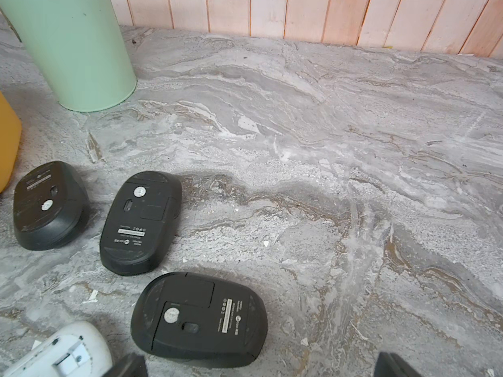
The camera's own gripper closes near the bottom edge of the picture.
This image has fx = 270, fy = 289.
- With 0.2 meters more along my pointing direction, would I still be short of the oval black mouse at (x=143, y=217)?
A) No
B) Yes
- A)
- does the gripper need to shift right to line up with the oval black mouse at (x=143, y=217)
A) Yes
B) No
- B)
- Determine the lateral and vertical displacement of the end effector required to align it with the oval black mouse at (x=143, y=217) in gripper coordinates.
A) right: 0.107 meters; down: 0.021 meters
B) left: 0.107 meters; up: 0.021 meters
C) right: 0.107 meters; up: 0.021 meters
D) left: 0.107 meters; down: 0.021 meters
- D)
